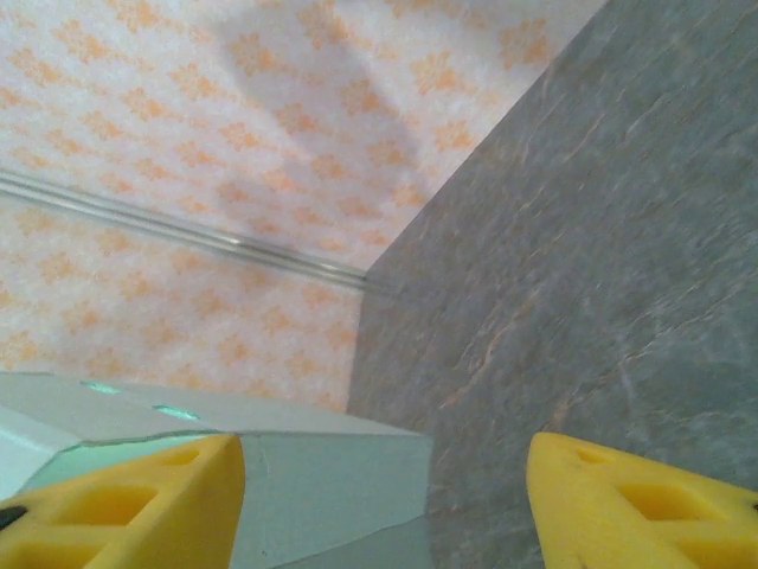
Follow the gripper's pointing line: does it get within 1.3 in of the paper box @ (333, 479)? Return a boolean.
False
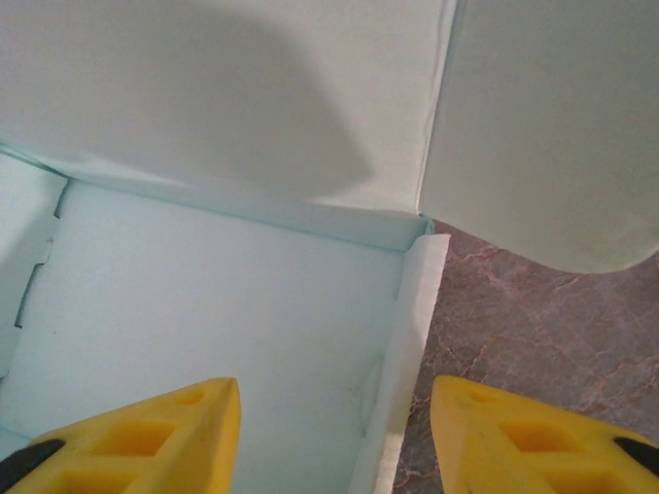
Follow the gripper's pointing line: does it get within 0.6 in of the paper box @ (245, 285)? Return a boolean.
False
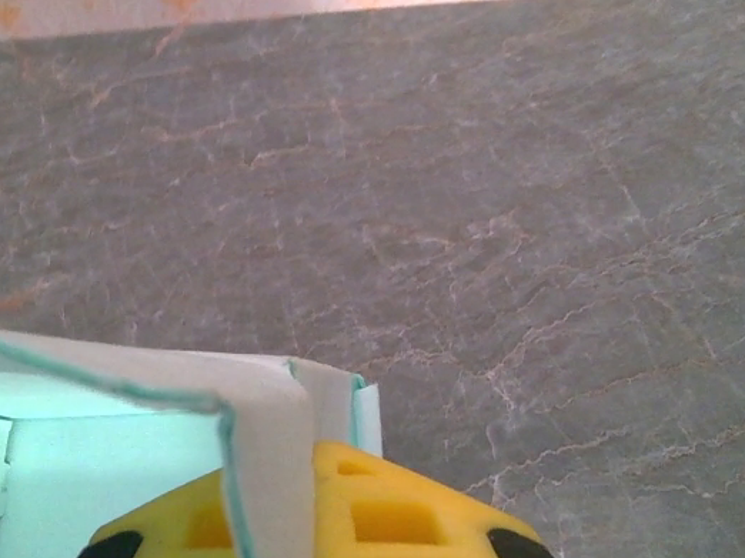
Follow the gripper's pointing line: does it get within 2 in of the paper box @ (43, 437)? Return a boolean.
False
